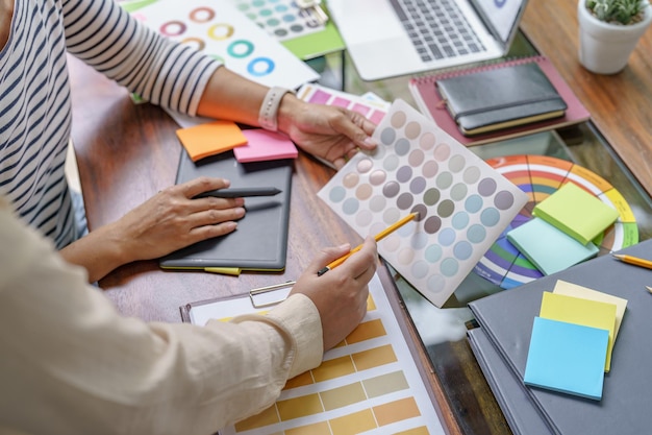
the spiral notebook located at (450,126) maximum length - 0.24 m.
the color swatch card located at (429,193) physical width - 0.16 m.
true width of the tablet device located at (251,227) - 0.15 m.
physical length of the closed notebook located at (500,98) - 0.16 m.
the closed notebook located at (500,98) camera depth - 1.42 m.
